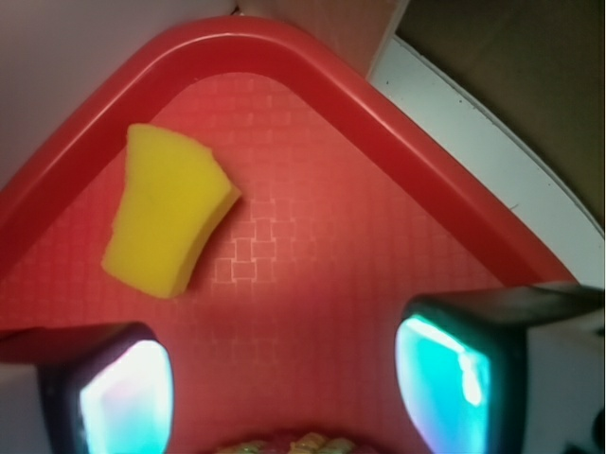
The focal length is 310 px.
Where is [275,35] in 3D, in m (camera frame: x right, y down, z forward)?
(-0.005, -0.083, 0.129)

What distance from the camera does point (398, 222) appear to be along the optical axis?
0.448ft

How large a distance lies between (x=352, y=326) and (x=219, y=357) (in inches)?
2.26

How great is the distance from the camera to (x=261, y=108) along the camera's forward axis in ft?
0.466

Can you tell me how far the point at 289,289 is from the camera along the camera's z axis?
0.133m

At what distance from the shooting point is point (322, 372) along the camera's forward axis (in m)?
0.129

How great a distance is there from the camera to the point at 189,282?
13.2 centimetres

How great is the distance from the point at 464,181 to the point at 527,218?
0.161 feet

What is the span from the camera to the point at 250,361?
0.129 meters

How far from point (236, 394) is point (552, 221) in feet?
0.544

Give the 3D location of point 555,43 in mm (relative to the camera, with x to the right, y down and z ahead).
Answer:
(96, -68, 98)

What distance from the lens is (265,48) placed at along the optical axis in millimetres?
133

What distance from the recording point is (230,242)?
0.135 metres

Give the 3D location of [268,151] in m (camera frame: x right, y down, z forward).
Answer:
(-0.009, -0.036, 0.140)

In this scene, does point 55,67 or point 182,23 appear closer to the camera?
point 55,67

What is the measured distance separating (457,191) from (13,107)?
173 mm

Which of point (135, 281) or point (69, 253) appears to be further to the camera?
point (69, 253)

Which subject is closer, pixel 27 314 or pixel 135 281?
pixel 135 281

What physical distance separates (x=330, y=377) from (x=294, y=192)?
80mm

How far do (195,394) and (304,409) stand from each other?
0.046 m

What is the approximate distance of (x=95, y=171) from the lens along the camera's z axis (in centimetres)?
13.6
